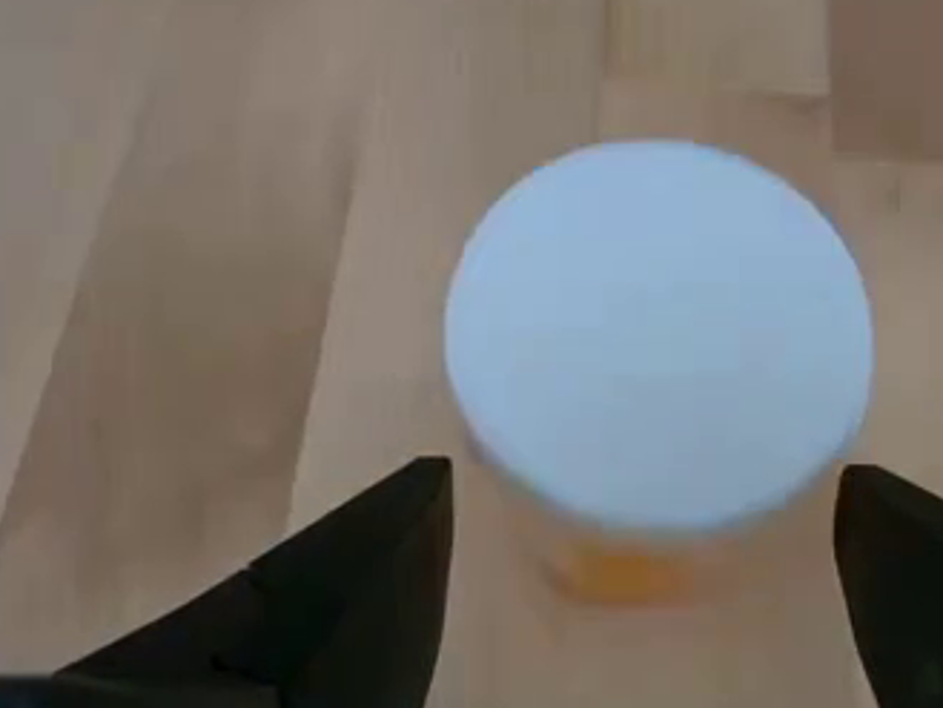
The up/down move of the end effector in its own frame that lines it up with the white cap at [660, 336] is 1.0 inches up.
